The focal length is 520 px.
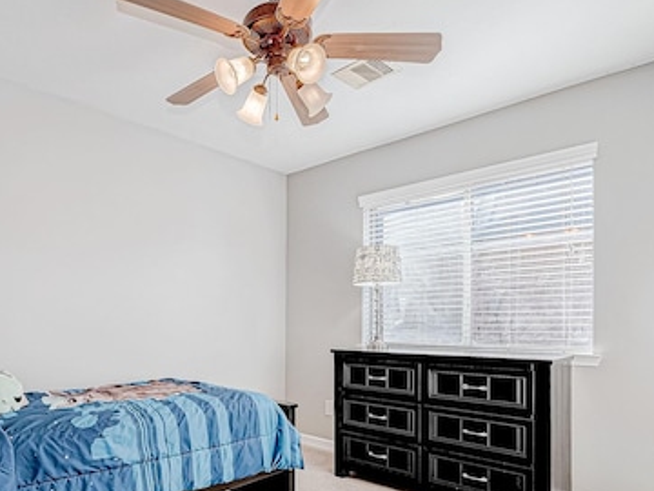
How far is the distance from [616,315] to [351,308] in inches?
71.8

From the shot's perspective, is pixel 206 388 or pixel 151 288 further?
pixel 151 288

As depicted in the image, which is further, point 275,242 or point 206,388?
point 275,242

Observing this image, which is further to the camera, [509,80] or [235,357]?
[235,357]

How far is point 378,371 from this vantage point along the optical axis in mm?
3392

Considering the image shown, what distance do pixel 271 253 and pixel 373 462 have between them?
2040 mm

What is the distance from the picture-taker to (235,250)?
434cm

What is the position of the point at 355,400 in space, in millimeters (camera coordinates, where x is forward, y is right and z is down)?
(3467, 168, 1036)

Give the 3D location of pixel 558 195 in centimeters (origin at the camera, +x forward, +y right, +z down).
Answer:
(347, 137, -29)

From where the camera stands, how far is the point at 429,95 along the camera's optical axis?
11.2 feet

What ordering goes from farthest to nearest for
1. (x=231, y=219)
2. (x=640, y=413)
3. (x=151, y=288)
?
(x=231, y=219) → (x=151, y=288) → (x=640, y=413)

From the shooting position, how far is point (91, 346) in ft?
10.5

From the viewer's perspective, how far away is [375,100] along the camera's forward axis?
3447mm

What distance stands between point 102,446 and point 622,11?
292 cm

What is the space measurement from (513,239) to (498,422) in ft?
4.01

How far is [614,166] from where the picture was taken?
3252mm

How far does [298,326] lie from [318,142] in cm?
161

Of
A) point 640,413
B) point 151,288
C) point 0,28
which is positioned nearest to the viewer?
point 0,28

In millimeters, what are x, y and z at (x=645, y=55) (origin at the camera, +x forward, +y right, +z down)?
(3104, 1626, -977)

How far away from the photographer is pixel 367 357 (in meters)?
3.44

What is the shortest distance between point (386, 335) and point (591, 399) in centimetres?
144

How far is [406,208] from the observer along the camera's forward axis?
417cm

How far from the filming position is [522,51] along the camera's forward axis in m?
2.96
